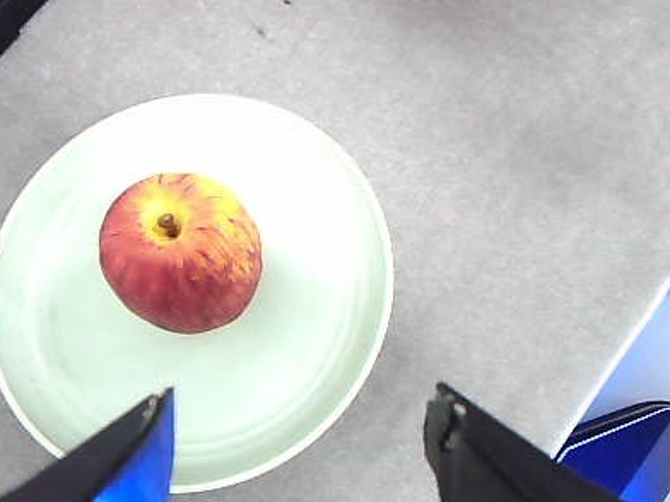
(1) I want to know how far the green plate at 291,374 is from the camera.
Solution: ~37.1 cm
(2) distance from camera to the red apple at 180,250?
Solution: ~30.0 cm
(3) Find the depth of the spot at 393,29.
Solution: ~43.5 cm
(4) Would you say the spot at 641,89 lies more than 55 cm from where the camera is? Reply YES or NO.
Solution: NO
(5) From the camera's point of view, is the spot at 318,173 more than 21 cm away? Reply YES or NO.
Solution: YES
